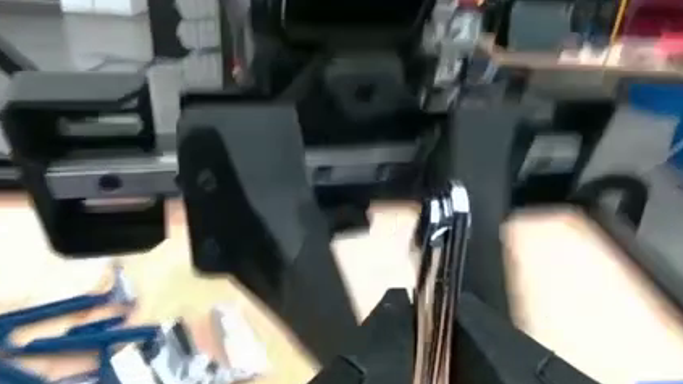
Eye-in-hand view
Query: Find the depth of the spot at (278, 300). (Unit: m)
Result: 0.136 m
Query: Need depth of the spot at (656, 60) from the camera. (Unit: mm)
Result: 2180 mm
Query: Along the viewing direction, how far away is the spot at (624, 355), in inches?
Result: 15.2 in
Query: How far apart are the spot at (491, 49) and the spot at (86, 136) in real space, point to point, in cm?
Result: 216.3 cm
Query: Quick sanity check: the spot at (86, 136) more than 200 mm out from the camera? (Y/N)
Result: N
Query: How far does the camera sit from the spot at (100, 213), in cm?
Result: 17.0 cm
